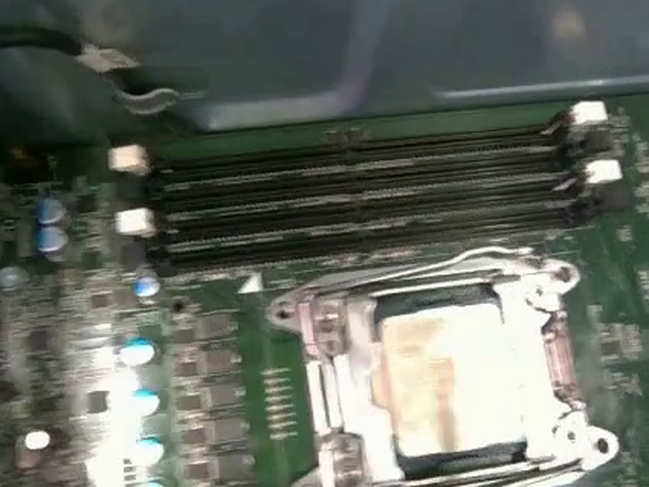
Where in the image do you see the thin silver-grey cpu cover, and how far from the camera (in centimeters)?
(347, 371), 18.2 centimeters

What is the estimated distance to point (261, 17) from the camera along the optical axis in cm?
15.9

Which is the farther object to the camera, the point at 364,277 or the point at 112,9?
the point at 364,277

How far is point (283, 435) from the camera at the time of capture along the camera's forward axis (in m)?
0.181

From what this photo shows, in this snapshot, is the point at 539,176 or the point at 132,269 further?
the point at 539,176

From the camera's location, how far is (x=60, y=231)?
0.605ft

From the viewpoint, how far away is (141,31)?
0.158 m

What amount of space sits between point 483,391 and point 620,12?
0.116 meters

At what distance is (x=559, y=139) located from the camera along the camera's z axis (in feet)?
0.677

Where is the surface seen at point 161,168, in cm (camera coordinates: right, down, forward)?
(-5.1, -2.3, 19.2)

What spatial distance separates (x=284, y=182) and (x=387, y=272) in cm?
4.4

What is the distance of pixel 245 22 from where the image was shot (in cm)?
15.9

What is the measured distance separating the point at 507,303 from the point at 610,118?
8.2cm

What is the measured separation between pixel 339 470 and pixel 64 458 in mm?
81

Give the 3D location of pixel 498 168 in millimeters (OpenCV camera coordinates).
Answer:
(59, -25, 207)

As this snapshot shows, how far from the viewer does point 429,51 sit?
181 mm

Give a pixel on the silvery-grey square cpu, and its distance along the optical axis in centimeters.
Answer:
(451,380), 18.1 centimeters

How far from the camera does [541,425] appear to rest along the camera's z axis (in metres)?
0.181

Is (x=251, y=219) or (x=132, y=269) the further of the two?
(x=251, y=219)
